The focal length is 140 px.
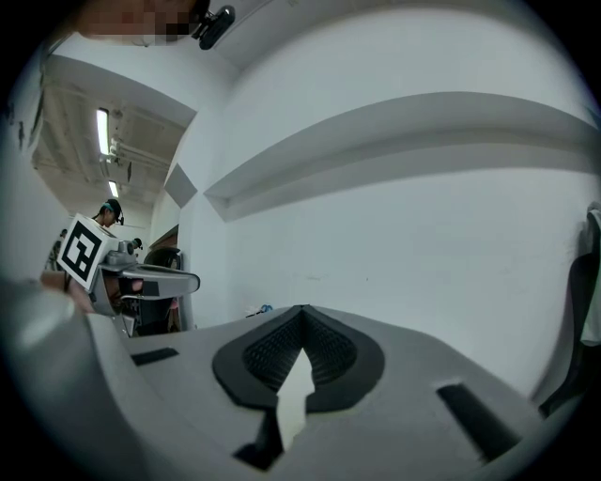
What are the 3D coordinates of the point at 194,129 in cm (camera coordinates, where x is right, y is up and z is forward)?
(-66.4, 67.4, 62.8)

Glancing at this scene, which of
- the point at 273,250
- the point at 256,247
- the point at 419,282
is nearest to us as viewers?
the point at 419,282

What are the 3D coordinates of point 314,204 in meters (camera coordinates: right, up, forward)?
(0.046, 0.120, 0.508)

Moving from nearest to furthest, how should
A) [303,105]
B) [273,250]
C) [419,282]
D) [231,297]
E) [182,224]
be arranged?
1. [419,282]
2. [303,105]
3. [273,250]
4. [231,297]
5. [182,224]

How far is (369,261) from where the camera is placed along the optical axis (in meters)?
0.388

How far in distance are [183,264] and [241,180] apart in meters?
0.576

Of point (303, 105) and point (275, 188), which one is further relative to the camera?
point (275, 188)

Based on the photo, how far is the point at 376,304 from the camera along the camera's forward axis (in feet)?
1.177

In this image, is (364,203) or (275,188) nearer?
(364,203)

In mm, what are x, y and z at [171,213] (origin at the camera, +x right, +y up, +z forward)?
(-1536, 278, 1316)

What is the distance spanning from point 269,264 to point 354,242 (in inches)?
14.02

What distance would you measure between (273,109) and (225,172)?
34.5cm

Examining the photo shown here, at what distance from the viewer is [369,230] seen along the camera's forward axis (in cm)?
39.9

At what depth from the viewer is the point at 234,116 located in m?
0.675

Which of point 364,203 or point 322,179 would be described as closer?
point 364,203

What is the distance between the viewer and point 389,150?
1.257 ft

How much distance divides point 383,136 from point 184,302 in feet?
3.904

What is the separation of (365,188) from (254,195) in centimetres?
52.9

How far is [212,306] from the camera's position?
0.661 metres

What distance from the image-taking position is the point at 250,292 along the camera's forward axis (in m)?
0.624

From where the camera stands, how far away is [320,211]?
49.1 centimetres

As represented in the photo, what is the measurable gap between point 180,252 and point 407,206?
112.9 centimetres

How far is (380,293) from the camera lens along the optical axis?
357 mm
